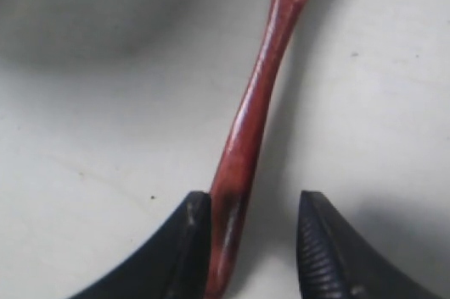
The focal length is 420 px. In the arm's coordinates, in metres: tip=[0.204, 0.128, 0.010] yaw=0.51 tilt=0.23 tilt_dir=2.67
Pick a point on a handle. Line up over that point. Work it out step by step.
Handle: pixel (260, 85)
Where the gripper would land: (264, 191)
Offset right in the image: about -0.001 m
Offset up in the image: about 0.039 m
Image right, in the arm's axes = (cos(yaw), sin(yaw)) = (cos(0.51), sin(0.51)) = (0.873, 0.488)
Image up, in the arm's axes = (-sin(yaw), cos(yaw)) = (-0.488, 0.873)
Move = offset right * image right + offset up * image up = -0.001 * (0.873, 0.488) + 0.039 * (-0.488, 0.873) = (-0.020, 0.034) m
Target = tip + move = (0.204, 0.128) + (-0.020, 0.034) = (0.184, 0.162) m
Length of the move = sqrt((-0.020)^2 + 0.034^2) = 0.039 m
Lined up to begin with (within 0.02 m)? 0.039 >= 0.02, so no
